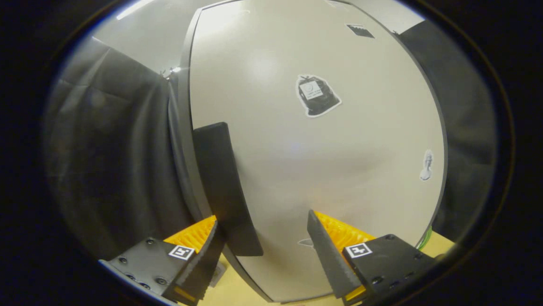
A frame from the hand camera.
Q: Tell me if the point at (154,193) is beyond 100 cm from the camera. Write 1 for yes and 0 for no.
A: 0
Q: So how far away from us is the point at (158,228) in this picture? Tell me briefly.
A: Roughly 46 cm.
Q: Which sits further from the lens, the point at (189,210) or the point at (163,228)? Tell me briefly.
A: It would be the point at (189,210).
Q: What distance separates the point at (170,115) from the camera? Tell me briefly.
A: Depth: 68 cm.
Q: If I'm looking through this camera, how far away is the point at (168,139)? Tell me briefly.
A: Roughly 67 cm.
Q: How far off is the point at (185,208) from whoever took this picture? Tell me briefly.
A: Roughly 68 cm from the viewpoint.
